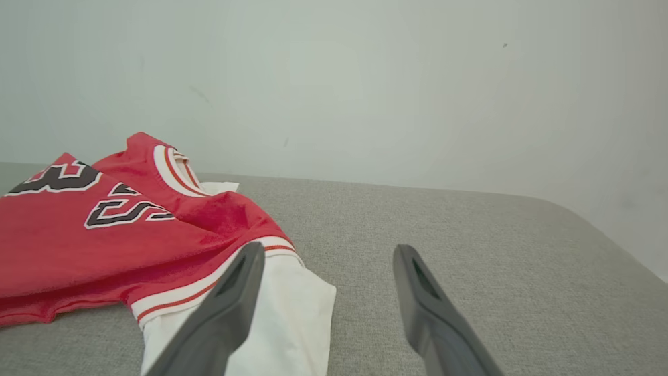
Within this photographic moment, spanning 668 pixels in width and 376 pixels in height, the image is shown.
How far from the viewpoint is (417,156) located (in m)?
0.664

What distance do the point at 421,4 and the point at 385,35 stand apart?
0.073m

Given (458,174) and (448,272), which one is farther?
(458,174)

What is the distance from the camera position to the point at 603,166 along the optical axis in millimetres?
659

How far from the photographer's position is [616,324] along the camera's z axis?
0.832 feet

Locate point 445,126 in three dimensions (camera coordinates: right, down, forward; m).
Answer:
(0.212, -0.118, 0.636)

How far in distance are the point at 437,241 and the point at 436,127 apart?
14.24 inches

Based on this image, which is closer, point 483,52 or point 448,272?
point 448,272

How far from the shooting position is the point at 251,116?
0.645m

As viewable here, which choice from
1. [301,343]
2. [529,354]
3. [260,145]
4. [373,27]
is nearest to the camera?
[301,343]

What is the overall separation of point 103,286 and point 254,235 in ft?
0.353

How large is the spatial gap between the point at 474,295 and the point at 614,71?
1.906 ft

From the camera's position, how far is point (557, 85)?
1.962 feet

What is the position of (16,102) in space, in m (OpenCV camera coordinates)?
(-0.652, -0.176, 0.656)

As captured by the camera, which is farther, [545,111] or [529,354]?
[545,111]

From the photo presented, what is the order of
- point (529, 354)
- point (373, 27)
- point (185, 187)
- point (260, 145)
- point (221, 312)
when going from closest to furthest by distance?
point (221, 312) < point (529, 354) < point (185, 187) < point (373, 27) < point (260, 145)

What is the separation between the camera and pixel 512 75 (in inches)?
23.39

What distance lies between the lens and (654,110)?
1.986 feet

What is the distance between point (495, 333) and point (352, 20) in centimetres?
52.1

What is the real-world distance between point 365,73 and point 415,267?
559 millimetres

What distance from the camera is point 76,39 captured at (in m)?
0.600

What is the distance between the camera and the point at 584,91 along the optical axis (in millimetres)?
600

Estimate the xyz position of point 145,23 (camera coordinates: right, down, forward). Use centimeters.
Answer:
(-33.3, -29.1, 58.4)
